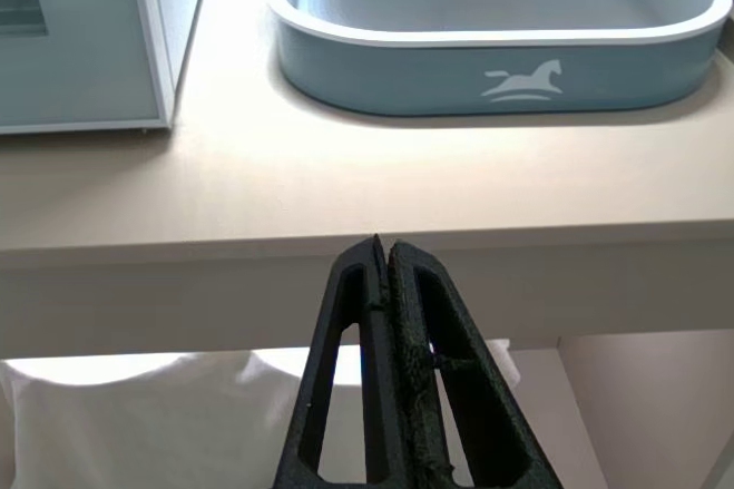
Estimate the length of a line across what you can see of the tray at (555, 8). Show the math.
Real span ≈ 32.4 cm
Opposite edges: (272, 8), (731, 8)
Span in pixels = 731 - 272 = 459 px
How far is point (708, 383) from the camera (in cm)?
62.0
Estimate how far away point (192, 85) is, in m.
0.551
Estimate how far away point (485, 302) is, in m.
0.463
